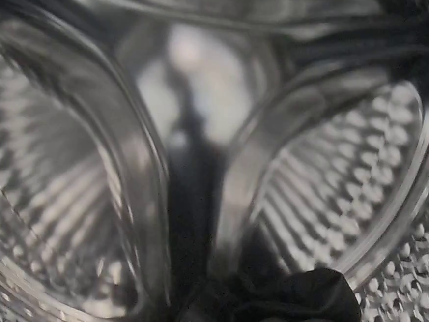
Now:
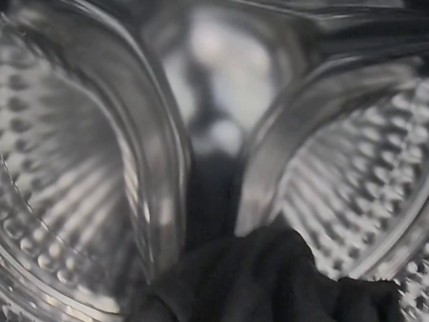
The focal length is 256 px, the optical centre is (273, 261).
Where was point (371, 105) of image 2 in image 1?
[351, 108]
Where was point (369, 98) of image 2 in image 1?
[349, 102]
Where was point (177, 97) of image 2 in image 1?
[153, 111]
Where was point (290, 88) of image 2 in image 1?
[268, 96]
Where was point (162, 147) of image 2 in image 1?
[141, 159]
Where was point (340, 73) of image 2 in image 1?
[317, 81]
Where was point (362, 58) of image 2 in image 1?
[339, 65]
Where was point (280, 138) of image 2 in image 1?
[261, 141]
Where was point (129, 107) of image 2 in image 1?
[112, 117]
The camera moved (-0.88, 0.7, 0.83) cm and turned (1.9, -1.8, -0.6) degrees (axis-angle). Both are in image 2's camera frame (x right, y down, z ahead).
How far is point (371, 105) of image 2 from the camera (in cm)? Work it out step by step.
In image 1: (351, 108)
Lens distortion: too large to triangulate
Depth ≈ 18.2 cm
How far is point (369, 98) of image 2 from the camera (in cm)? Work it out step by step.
In image 1: (349, 102)
Lens distortion: too large to triangulate
Depth ≈ 17.6 cm
